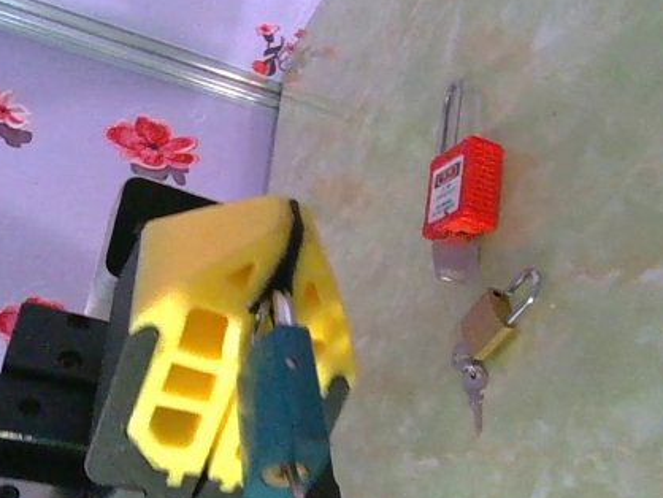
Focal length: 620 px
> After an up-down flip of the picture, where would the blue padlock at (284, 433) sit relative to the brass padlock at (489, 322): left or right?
left
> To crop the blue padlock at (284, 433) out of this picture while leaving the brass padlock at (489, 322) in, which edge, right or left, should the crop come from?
left
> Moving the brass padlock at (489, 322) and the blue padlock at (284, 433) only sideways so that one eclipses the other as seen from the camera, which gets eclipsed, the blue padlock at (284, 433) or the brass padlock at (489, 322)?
the brass padlock
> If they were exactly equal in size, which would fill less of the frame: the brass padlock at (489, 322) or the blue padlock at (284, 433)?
the brass padlock
